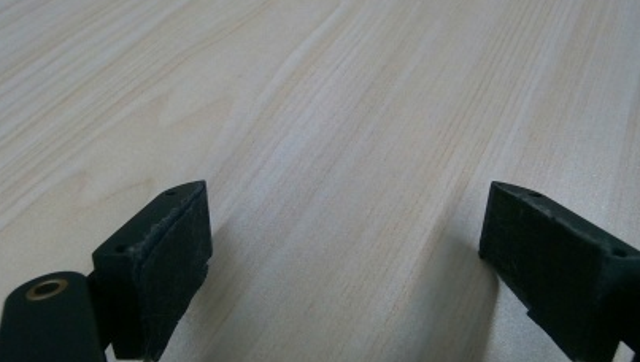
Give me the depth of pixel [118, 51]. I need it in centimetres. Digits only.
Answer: 14.3
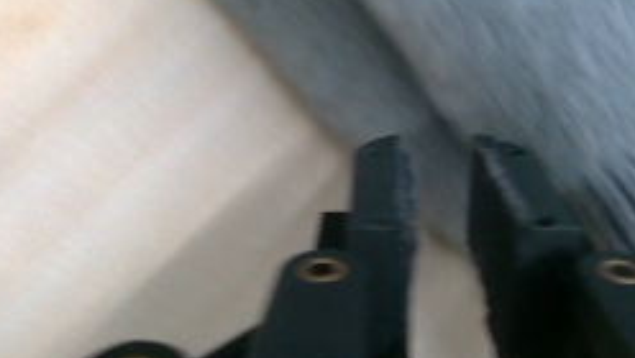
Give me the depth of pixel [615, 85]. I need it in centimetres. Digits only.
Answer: 11.8
